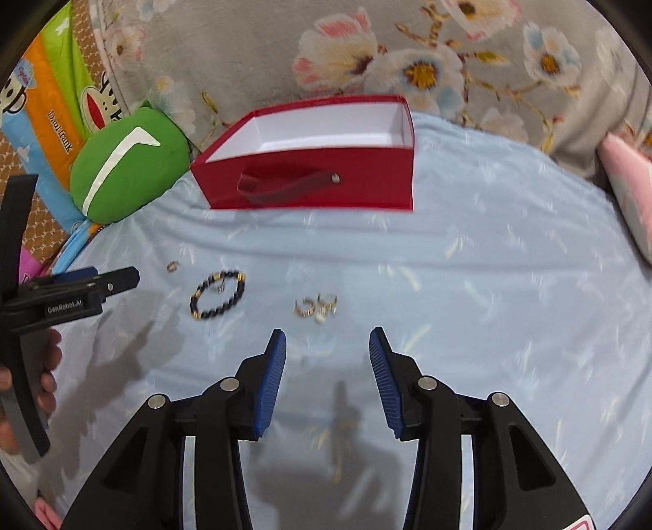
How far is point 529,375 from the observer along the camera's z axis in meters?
0.144

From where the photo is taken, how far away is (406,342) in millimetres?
187

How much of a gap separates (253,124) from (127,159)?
33.0cm

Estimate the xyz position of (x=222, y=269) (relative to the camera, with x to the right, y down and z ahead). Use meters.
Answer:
(-0.120, -0.006, 0.272)

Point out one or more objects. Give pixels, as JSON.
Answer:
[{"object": "bracelet", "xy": [218, 295]}]

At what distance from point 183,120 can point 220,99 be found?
0.418ft

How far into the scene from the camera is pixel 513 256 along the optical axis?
235 millimetres

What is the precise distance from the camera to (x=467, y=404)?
7.0 cm

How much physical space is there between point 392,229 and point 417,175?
0.152 meters

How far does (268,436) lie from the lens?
147 millimetres

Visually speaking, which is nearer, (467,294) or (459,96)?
(467,294)

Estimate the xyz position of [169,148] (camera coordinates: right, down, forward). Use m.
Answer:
(-0.399, -0.317, 0.489)

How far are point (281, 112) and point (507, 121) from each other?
0.504m

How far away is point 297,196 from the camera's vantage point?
31.5cm

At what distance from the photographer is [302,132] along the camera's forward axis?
48.5 cm

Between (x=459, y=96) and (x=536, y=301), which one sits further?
(x=459, y=96)

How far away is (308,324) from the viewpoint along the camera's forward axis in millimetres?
211

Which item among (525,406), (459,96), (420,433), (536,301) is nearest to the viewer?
(420,433)
